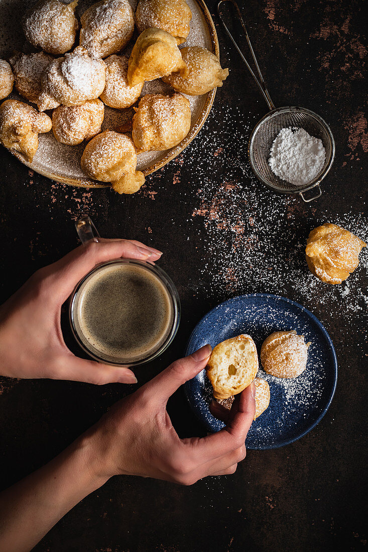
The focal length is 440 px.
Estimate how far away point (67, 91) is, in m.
0.331
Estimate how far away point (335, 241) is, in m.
0.365
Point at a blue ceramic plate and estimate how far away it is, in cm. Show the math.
Position in the image: (284, 393)
Edge pixels: (231, 299), (307, 432)
Apparent span = sqrt((307 - 231)^2 + (432 - 299)^2) = 153 px
Real span ≈ 13.2 cm
Depth = focal length * real span / apparent span = 440 * 13.2 / 153 = 38.0 cm
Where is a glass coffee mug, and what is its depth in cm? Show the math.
Position in the image: (123, 308)
Edge pixels: (79, 220), (149, 360)
Apparent span = sqrt((149 - 79)^2 + (360 - 220)^2) = 157 px
Real span ≈ 12.2 cm
Depth = focal length * real span / apparent span = 440 * 12.2 / 157 = 34.2 cm
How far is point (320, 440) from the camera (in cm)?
39.9
